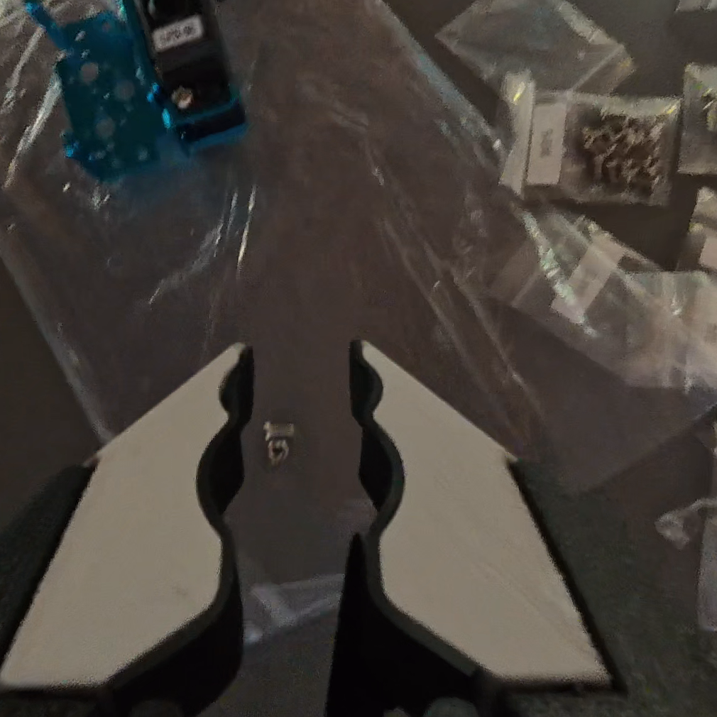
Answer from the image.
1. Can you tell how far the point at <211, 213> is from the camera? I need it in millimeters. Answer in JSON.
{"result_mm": 212}
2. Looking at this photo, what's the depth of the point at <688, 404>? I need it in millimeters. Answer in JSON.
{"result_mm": 171}
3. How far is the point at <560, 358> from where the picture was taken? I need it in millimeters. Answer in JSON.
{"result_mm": 191}
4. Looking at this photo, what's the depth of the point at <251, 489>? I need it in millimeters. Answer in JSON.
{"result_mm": 185}
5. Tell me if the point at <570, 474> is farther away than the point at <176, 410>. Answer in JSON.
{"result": true}
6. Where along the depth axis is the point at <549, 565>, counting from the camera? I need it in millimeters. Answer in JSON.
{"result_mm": 76}
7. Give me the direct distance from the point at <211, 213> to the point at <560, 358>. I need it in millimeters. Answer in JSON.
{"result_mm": 132}
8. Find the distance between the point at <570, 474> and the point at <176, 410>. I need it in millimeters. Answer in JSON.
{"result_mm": 129}
